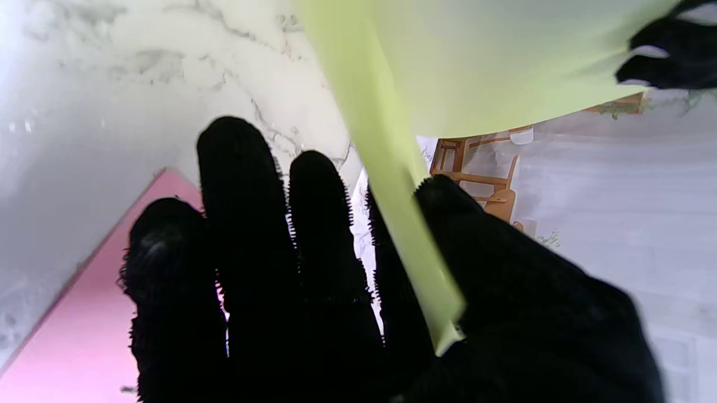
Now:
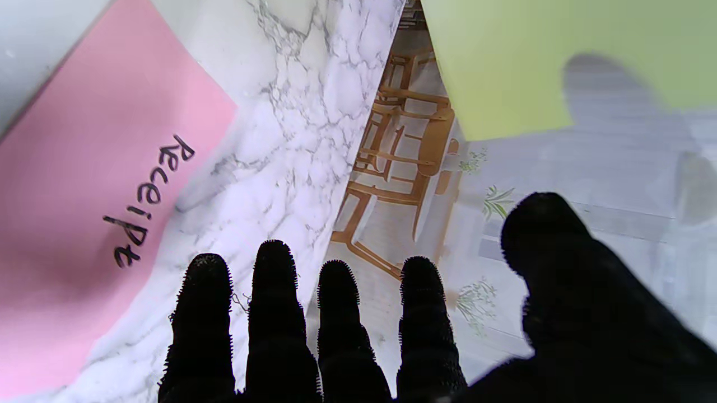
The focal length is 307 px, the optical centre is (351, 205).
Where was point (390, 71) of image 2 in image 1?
[441, 155]
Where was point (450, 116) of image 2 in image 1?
[510, 197]
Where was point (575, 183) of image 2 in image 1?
[681, 275]
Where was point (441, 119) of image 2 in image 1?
[500, 201]
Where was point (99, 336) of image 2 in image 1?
out of view
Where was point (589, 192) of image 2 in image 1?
[703, 286]
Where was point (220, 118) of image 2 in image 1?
hidden
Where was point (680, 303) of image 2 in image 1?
out of view
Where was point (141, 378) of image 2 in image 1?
out of view
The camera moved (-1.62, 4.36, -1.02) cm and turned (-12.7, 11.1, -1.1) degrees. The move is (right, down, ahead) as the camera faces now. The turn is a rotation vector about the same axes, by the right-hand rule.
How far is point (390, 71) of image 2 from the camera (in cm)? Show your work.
In image 1: (441, 155)
Lens distortion: small
With the camera's turn undone = (441, 155) rotated by (12.7, -11.1, 1.1) degrees = (384, 86)
Disparity in y = 86 - 71 = 15 px
Pixels from centre = 86 - 205 = -119 px
Depth = (focal length × move down - pixels from centre × move ahead) / disparity = (307 × 4.36 - (-119) × (-1.02)) / 15 = (1338.52 - 121.38) / 15 = 1217.14 / 15 = 81.1 cm
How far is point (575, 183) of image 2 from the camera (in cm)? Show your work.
In image 1: (681, 275)
Lens distortion: too large to triangulate
Depth by eye ≈ 58.9 cm
